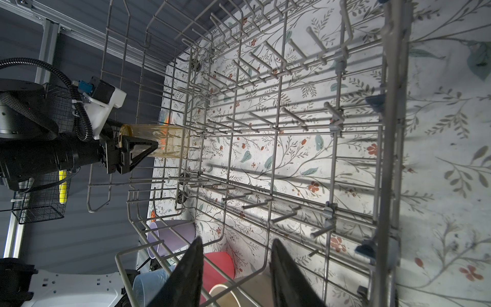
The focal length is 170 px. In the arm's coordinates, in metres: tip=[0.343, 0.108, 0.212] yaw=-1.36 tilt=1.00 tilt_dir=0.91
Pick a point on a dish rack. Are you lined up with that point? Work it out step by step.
Dish rack: at (207, 189)
Where the gripper would land, going straight down: (329, 217)
Offset right in the picture ≈ -0.307 m
Offset up in the picture ≈ 0.037 m
Picture right, in the arm's axes = (cos(yaw), sin(yaw)) = (cos(-1.36), sin(-1.36)) = (0.209, -0.978)
Picture up, in the arm's axes = (-sin(yaw), cos(yaw)) = (0.978, 0.209)
Move = offset right · picture right + offset up · picture up = -0.307 · (0.209, -0.978) + 0.037 · (0.978, 0.209) = (-0.028, 0.308) m
Target = tip + move = (0.343, 0.108) + (-0.028, 0.308) = (0.315, 0.416) m
Length of the move = √((-0.028)² + 0.308²) = 0.309 m
Lined up (within 0.02 m)? 0.309 ≥ 0.02, so no
